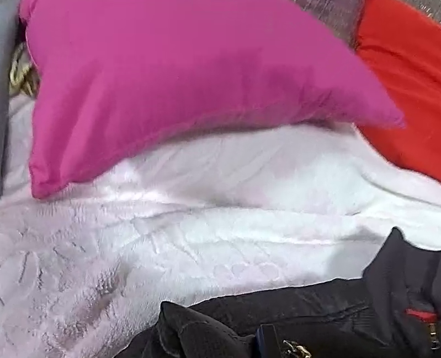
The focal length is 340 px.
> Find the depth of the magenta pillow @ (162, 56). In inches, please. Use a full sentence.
Along the camera's viewing axis, the magenta pillow @ (162, 56) is 8.7 inches out.
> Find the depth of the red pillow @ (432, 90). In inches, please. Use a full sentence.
Along the camera's viewing axis, the red pillow @ (432, 90) is 21.4 inches out.
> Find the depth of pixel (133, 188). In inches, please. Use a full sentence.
Along the camera's viewing axis, pixel (133, 188) is 13.4 inches out.
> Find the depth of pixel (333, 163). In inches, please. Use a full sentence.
Along the camera's viewing axis, pixel (333, 163) is 14.6 inches out.
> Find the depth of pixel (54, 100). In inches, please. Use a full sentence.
Along the camera's viewing axis, pixel (54, 100) is 8.6 inches out.
